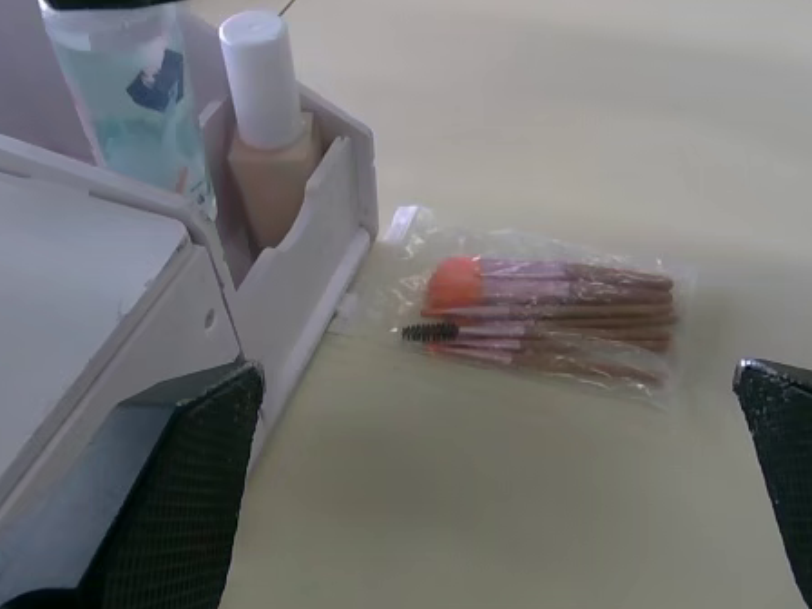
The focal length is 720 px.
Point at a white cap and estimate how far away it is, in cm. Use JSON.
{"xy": [252, 38], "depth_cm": 24.1}
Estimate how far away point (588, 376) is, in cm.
29.4
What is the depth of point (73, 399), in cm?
15.7
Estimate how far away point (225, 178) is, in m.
0.268
